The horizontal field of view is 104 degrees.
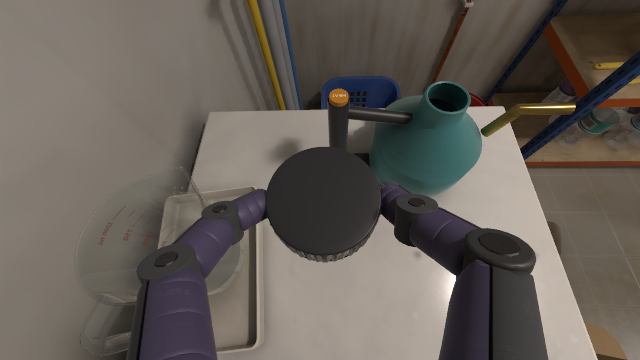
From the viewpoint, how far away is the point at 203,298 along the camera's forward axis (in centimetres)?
7.6

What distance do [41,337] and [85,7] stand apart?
13.52 inches

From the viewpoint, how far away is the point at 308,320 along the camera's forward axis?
0.324 m

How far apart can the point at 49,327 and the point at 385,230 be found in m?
0.386

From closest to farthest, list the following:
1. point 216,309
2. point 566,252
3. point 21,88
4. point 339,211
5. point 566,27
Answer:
point 339,211
point 21,88
point 216,309
point 566,27
point 566,252

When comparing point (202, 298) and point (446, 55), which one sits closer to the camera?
point (202, 298)

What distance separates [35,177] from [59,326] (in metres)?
0.151

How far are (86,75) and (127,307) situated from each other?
0.958 ft

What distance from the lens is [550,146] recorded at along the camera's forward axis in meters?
1.247

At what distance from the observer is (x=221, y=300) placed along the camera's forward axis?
337 mm

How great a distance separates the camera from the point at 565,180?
1271mm

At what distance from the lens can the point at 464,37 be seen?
3.793ft

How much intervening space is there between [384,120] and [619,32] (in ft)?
4.451

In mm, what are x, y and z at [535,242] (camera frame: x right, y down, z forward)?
(299, 87, 349)

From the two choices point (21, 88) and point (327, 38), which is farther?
point (327, 38)

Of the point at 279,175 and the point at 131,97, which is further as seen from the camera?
the point at 131,97

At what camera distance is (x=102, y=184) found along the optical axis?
0.983ft

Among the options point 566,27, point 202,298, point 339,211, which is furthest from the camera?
point 566,27

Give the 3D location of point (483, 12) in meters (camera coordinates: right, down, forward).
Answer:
(0.687, -0.703, 1.055)

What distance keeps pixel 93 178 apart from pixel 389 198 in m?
0.339

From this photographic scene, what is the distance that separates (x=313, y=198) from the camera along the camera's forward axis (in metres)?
0.125

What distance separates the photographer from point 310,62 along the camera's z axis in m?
1.300

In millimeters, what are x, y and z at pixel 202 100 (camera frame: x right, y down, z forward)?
(-245, -166, 524)
